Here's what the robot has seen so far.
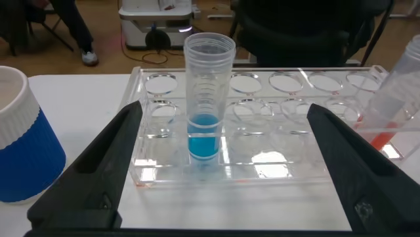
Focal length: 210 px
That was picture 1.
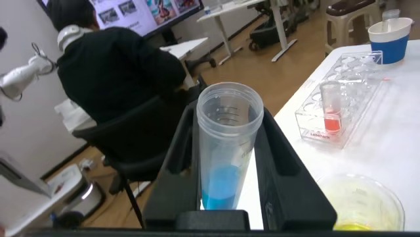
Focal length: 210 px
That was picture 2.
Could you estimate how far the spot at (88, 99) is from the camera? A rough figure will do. 95 centimeters
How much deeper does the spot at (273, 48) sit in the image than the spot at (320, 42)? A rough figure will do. 41 centimeters
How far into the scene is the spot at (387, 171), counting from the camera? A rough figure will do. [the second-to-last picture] 8 centimeters
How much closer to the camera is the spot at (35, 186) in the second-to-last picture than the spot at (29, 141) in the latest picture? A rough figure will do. 223 centimeters
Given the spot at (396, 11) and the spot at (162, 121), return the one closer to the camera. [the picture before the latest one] the spot at (162, 121)
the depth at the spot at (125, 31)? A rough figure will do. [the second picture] 91 centimeters
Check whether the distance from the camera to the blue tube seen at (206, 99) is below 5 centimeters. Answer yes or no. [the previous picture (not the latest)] no
